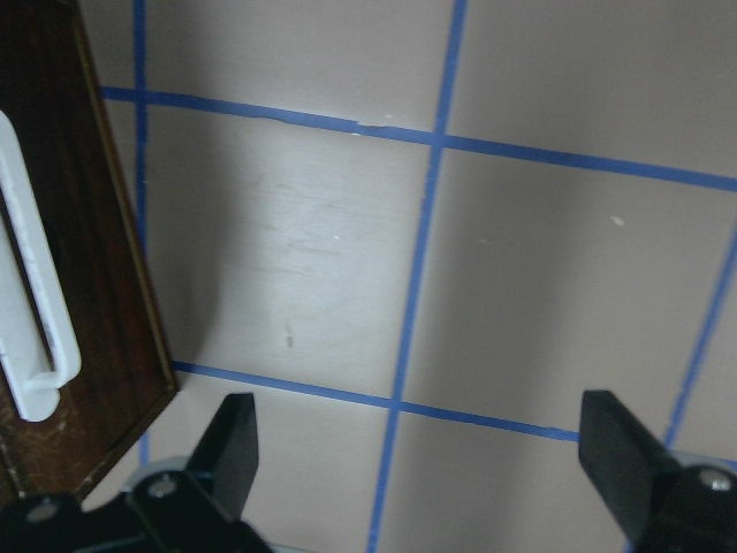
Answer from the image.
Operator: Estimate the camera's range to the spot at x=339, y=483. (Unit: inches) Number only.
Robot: 20.6
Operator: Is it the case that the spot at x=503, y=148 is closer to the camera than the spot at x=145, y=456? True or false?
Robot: True.
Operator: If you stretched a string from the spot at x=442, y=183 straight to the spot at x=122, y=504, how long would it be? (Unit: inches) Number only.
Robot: 14.1
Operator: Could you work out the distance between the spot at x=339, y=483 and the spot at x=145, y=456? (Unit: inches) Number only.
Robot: 7.7
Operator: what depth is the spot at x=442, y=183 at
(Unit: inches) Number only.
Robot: 16.6
